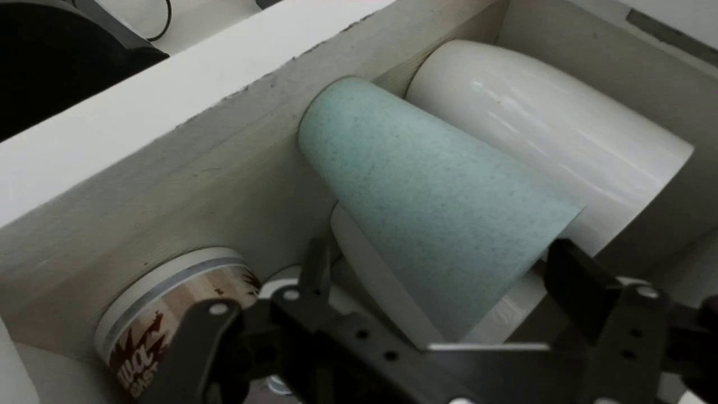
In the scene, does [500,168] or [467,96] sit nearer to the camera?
[500,168]

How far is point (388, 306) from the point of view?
0.925 ft

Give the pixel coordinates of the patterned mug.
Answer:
(185, 308)

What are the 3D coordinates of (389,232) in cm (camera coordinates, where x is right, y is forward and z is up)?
(1.2, 18.9, -1.2)

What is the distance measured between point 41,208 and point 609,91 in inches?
11.70

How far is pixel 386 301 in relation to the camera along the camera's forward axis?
0.930 feet

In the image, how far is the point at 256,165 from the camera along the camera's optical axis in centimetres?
22.2

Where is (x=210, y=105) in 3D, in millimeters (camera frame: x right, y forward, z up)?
(-64, 174, 42)

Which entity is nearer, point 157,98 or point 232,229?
point 157,98

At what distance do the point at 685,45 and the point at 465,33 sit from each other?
12.7cm

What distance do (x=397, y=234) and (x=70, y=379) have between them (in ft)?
0.556

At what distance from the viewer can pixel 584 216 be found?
199mm

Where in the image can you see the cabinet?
(140, 106)

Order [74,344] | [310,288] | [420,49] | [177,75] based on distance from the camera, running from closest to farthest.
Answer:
[310,288], [177,75], [74,344], [420,49]

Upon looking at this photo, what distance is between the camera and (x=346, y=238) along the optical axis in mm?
313

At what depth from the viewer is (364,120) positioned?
7.94 inches

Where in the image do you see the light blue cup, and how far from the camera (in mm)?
(432,185), 177 mm

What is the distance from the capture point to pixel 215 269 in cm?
22.8

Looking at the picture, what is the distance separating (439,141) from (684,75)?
140 mm

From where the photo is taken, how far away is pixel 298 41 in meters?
0.194

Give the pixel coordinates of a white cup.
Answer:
(538, 129)
